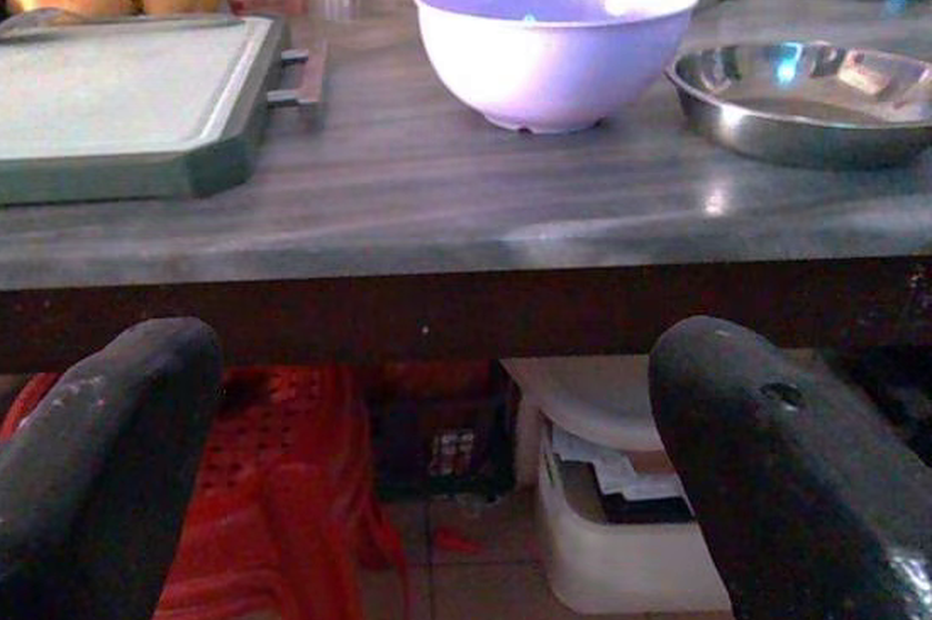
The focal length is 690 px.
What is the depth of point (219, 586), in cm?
49.9
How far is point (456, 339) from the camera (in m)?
0.304
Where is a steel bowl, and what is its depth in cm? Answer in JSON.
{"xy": [821, 105], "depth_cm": 36.0}
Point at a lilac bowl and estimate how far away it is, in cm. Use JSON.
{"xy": [546, 48], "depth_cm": 30.1}
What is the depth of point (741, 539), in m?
0.077
